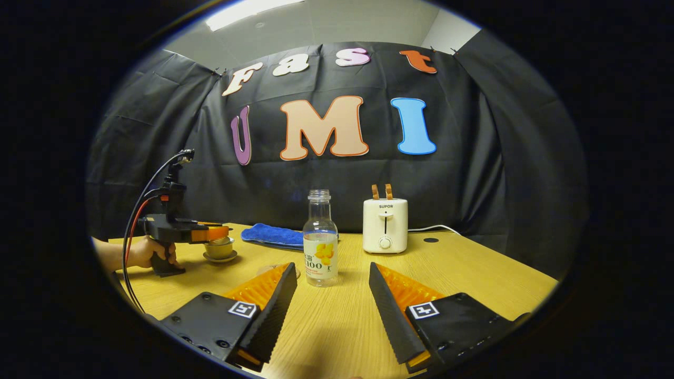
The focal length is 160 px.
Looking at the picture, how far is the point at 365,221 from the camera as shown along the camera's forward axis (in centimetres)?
43.5

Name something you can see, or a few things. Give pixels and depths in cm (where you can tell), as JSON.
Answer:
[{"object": "glazed teacup", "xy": [219, 249], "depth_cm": 28.4}, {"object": "clear glass water bottle", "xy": [320, 239]}]

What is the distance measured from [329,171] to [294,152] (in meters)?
0.180

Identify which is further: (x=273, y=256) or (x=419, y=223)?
(x=419, y=223)

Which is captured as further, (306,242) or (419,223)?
(419,223)

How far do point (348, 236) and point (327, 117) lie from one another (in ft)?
1.816

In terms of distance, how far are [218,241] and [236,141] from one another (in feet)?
2.056

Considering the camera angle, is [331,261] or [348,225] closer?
[331,261]

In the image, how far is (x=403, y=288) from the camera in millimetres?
90

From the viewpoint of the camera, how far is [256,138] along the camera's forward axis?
0.628m

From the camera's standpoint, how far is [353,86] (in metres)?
0.506

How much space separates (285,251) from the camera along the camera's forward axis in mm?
436

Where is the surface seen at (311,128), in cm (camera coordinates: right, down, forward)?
(-10.6, -34.1, 58.2)

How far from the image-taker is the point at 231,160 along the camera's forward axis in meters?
0.652

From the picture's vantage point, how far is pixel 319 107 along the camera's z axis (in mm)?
556

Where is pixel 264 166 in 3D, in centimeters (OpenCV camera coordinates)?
(-33.0, -18.5, 65.1)

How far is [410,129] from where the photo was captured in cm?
51.4

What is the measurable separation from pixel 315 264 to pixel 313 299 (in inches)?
2.91
